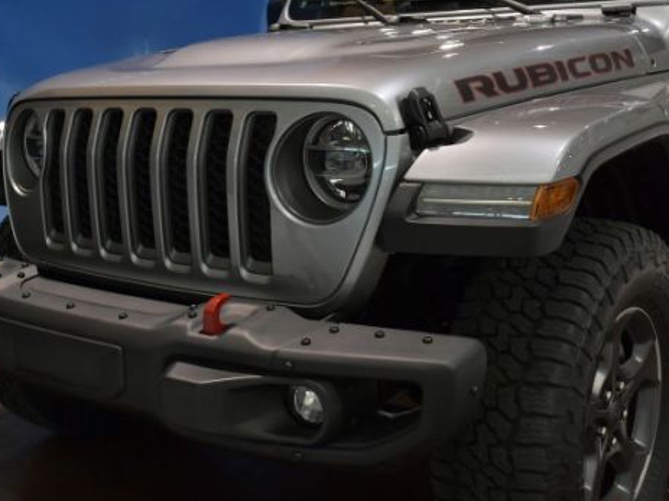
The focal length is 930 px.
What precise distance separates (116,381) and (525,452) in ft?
2.29

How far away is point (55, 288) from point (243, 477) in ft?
2.71

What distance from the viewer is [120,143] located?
1.80 metres

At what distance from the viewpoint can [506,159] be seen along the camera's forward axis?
151 cm

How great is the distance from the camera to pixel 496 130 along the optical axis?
161 cm

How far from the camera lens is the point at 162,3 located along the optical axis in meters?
4.81

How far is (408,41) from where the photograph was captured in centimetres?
201

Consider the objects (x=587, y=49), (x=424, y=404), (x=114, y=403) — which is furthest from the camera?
(x=587, y=49)

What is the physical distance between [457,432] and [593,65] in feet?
3.32

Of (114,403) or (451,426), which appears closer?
(451,426)

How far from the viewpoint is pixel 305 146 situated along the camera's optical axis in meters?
1.63

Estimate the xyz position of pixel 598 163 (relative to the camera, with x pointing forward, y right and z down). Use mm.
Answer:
(1622, 468, -153)

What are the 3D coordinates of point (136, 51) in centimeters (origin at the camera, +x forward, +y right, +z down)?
(475, -101, -102)

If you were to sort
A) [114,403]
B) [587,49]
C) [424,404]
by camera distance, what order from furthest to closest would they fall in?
[587,49] > [114,403] > [424,404]

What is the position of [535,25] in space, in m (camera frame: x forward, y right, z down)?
(2.25, 0.50, -0.56)

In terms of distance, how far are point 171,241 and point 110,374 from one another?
0.28 meters

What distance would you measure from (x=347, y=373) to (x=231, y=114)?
1.83ft

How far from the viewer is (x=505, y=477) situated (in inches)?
60.9

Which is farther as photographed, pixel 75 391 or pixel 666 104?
pixel 666 104

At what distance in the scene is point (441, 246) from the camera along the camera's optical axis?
1472 mm

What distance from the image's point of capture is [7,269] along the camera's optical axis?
6.51ft

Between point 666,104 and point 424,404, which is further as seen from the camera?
point 666,104

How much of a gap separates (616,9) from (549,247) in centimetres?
119
